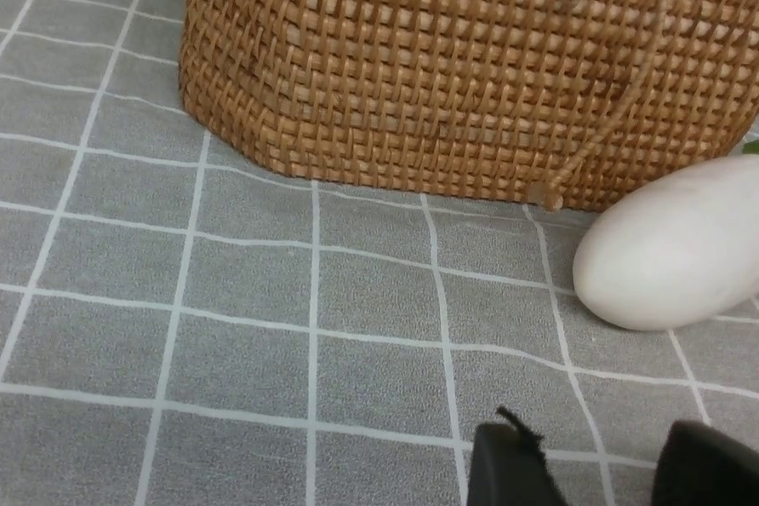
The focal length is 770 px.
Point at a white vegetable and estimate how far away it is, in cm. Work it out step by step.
Pixel: (696, 241)
Edge pixels: (660, 178), (730, 309)
Size in pixels = √((730 - 660)² + (309 - 178)²) = 149 px
Physical size ≈ 5.6 cm
Depth = focal length × physical size / size in pixels = 770 × 5.6 / 149 = 28.9 cm
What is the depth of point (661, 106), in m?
0.32
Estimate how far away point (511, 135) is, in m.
0.32
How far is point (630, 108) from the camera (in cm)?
31.5
